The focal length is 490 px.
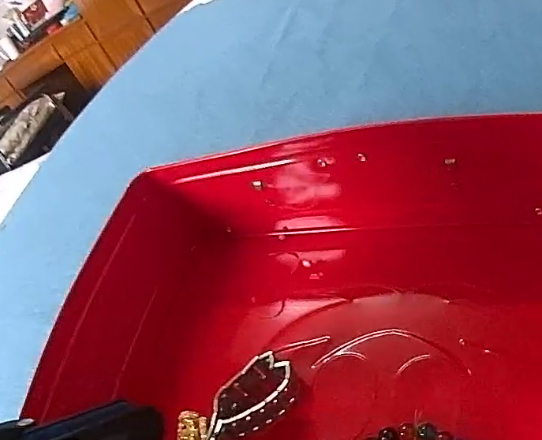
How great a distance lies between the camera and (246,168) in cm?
23.6

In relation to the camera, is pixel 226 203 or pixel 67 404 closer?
pixel 67 404

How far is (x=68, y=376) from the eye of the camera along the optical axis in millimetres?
209

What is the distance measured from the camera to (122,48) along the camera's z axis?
2315mm

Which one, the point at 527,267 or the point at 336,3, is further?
the point at 336,3

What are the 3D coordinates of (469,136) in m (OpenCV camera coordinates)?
(0.076, -0.036, 0.180)

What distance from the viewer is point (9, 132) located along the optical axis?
205.6 cm

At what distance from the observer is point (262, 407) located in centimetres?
18.4

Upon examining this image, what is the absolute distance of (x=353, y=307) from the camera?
216mm

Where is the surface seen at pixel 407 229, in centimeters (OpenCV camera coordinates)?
(6.6, 0.4, 23.2)

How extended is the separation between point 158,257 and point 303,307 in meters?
0.089

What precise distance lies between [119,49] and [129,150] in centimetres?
214.1

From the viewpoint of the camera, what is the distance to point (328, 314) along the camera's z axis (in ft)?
0.722

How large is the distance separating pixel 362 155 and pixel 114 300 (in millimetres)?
140

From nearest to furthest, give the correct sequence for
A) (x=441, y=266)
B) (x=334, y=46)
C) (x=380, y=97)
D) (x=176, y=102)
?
(x=441, y=266) < (x=380, y=97) < (x=334, y=46) < (x=176, y=102)

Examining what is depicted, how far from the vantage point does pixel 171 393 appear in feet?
0.764

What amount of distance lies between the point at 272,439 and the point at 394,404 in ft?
0.178

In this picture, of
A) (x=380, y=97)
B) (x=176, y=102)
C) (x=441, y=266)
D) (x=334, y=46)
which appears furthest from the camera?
(x=176, y=102)

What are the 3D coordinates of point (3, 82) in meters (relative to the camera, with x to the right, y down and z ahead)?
(-1.712, -0.950, 2.656)

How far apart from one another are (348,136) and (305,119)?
0.496ft

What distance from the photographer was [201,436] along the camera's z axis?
0.192 meters

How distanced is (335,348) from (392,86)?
0.693 ft

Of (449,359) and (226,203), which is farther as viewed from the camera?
(226,203)
